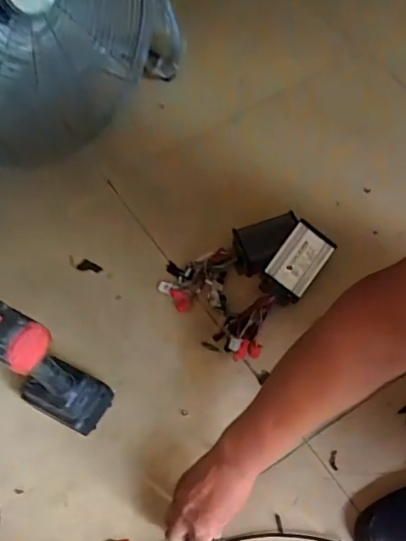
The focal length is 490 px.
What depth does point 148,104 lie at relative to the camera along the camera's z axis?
1.020 meters

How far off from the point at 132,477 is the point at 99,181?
57.9 centimetres

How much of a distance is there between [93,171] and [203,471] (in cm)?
63.5

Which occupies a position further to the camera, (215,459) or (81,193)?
(81,193)

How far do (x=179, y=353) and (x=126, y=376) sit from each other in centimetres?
8.8

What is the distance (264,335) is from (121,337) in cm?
22.7

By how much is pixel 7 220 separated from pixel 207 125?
1.394 ft

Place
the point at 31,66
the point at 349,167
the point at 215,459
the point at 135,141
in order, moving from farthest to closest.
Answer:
the point at 349,167, the point at 135,141, the point at 31,66, the point at 215,459

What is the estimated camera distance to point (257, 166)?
1.125 m

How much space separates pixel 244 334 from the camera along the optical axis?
73.1 cm

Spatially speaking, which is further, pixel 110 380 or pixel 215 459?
pixel 110 380

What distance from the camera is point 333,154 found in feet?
3.664

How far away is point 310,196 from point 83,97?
1.708 feet

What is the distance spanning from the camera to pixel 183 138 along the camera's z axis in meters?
1.064

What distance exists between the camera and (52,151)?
931mm

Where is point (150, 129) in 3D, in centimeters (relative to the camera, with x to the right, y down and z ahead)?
(-9.4, -25.3, 104.0)

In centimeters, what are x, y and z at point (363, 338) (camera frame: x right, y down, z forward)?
(13.3, 5.6, 39.0)

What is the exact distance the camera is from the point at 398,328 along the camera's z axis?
1.203 ft

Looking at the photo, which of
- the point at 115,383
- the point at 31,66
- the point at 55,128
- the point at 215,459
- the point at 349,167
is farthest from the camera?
the point at 349,167

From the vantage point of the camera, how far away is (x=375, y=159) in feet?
3.700

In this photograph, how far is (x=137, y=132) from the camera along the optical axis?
102.6 centimetres

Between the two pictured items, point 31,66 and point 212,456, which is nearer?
point 212,456

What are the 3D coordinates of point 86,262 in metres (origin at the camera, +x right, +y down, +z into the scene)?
(-0.191, -0.005, 0.855)
